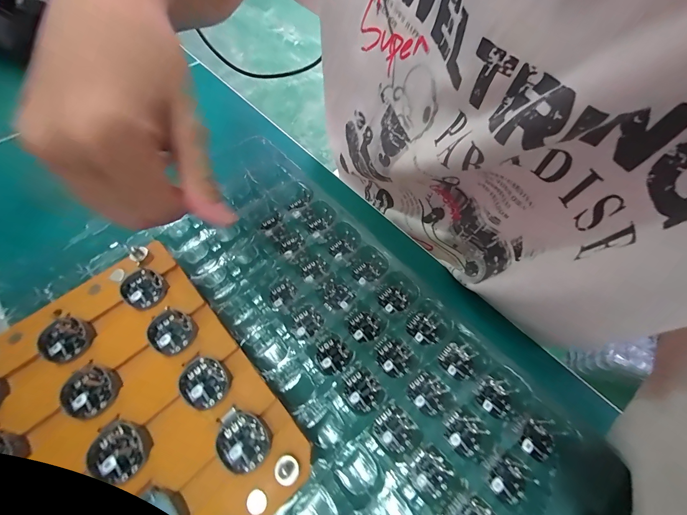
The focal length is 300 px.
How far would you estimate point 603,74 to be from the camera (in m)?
0.12

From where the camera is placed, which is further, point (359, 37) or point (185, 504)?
point (359, 37)

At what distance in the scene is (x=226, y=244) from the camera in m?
0.26

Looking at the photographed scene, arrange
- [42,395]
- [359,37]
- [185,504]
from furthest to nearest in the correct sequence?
1. [359,37]
2. [42,395]
3. [185,504]

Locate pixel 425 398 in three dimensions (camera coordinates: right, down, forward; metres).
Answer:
(0.057, 0.098, 0.209)

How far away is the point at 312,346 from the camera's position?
22.7 cm

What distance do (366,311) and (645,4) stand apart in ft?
0.68

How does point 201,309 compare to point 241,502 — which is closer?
point 241,502

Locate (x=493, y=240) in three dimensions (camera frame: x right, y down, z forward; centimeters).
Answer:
(10.9, -1.2, 21.6)

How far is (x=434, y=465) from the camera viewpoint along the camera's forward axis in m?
0.19

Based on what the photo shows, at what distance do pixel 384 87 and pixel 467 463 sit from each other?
273 mm

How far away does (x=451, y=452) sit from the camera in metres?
0.19

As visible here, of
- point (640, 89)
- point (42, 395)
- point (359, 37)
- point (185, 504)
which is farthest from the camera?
point (359, 37)

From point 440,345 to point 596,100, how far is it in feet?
0.56

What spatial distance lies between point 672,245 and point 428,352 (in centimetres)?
14.8

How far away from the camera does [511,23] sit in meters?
0.13

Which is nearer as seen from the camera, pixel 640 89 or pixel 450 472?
pixel 640 89

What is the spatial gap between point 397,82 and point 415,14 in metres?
0.04

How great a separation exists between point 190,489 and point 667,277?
0.23m

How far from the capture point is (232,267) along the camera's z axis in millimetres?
258

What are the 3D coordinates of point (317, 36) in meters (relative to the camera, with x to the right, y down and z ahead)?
(-0.144, -1.237, 1.671)

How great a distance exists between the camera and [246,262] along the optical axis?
26.3cm

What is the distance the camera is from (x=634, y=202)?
12.4 cm
